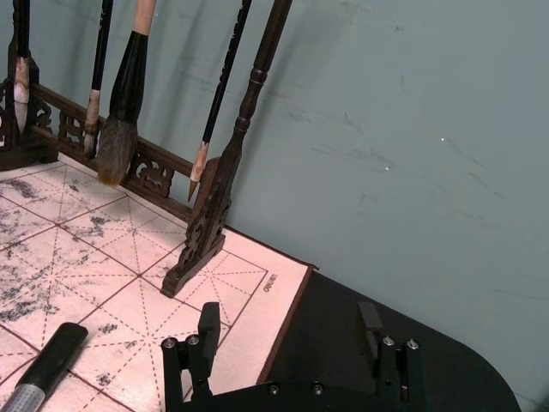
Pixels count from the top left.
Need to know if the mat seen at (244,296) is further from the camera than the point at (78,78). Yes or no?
No.
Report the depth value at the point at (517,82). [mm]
Maybe 314 mm.
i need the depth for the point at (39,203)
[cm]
Its depth is about 35.1 cm.
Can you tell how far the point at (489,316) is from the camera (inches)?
15.7 in.
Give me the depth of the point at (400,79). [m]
0.340 m.
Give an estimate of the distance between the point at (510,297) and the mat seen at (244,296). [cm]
Straight line: 30.4 cm.
